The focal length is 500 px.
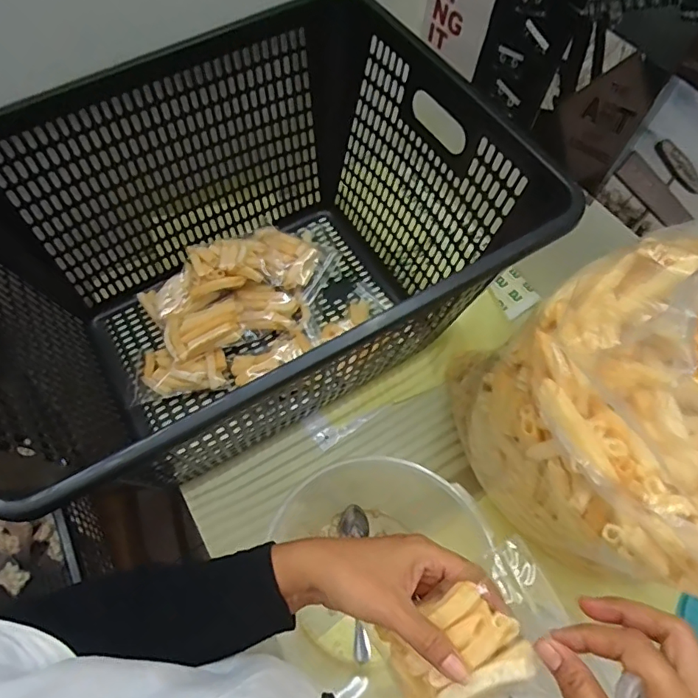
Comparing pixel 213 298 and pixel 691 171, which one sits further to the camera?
pixel 213 298

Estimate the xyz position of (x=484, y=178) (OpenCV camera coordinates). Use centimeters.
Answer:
(14.7, -18.9, 56.4)

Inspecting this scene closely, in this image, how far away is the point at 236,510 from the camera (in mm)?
645

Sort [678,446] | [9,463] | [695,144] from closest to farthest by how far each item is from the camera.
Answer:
[678,446]
[695,144]
[9,463]

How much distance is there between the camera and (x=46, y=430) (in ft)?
2.036

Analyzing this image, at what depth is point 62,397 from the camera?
616 millimetres

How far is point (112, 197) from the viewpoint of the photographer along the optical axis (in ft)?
2.119

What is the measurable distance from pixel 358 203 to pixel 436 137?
216mm

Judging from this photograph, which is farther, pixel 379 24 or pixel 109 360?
pixel 109 360

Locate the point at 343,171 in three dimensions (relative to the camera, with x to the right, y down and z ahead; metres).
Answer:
(-0.012, -0.280, 0.784)

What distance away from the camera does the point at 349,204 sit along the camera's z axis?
81.7cm

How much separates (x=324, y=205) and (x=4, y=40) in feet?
1.600

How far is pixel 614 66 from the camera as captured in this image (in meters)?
0.544

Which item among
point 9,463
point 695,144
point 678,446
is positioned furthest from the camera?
point 9,463

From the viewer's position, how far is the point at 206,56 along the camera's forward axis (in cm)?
58.6

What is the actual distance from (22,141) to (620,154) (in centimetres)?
68.5

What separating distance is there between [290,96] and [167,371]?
420 millimetres

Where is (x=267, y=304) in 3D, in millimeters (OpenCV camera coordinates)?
(-126, -68, 750)

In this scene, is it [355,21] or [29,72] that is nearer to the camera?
[355,21]

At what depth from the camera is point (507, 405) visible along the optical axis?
447mm

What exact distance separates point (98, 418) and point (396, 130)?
0.551 m

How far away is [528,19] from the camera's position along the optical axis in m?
0.599

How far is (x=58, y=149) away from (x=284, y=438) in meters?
0.462
